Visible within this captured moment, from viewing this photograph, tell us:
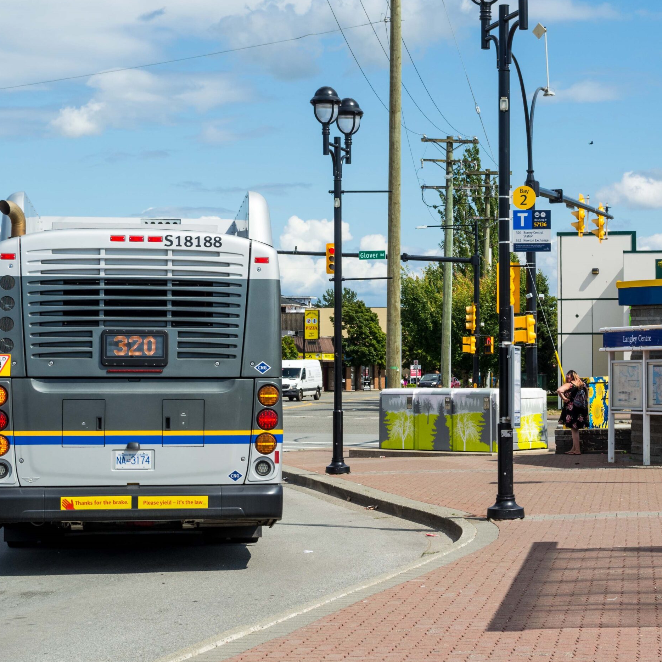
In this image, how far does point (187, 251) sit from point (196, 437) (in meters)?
1.55

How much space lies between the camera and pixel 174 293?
31.0ft

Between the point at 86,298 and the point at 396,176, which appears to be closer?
the point at 86,298

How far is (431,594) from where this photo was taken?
8110 millimetres

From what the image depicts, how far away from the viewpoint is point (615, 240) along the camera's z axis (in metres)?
57.8

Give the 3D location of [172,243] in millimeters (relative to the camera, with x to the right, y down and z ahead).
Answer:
(-1329, -732, 9446)

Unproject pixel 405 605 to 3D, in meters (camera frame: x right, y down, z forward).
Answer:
(0.51, 1.87, 7.74)

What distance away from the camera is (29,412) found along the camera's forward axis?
9.22 meters

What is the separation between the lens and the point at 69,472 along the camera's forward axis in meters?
9.26

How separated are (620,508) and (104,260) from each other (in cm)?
661

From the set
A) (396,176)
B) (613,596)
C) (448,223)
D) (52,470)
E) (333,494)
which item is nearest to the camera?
(613,596)

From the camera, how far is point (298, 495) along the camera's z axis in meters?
16.0

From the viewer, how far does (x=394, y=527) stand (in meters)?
12.6

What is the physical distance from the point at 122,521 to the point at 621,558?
4097 millimetres

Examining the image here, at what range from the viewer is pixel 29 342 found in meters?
9.25

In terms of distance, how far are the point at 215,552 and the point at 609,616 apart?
469 centimetres

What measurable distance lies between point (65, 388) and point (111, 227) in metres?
1.45

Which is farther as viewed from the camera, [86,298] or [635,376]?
[635,376]

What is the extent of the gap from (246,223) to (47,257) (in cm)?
175

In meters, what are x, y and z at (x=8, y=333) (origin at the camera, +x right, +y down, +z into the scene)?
(-2.63, 0.02, 9.24)

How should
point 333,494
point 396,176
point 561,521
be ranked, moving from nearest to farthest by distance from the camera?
point 561,521
point 333,494
point 396,176

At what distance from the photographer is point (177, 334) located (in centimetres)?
942
